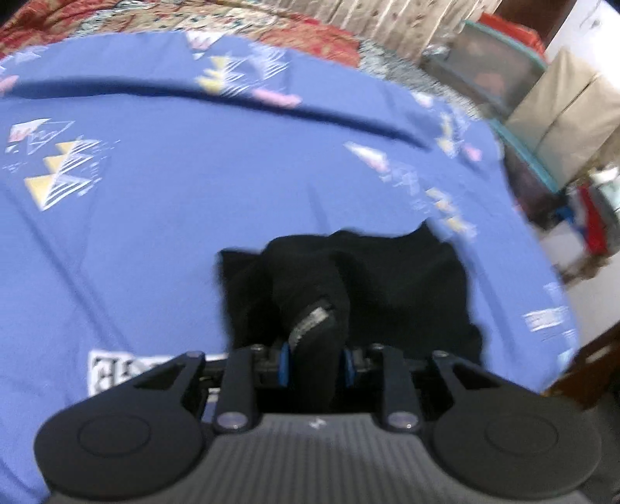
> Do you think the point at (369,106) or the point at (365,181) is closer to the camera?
the point at (365,181)
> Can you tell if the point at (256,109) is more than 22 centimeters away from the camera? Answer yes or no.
yes
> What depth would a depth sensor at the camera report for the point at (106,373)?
15.5 centimeters
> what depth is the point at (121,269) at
20.8 centimeters
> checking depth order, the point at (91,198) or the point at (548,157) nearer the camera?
the point at (91,198)
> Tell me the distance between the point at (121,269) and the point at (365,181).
35.6 centimeters
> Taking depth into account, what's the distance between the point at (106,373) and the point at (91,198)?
18.4 centimeters
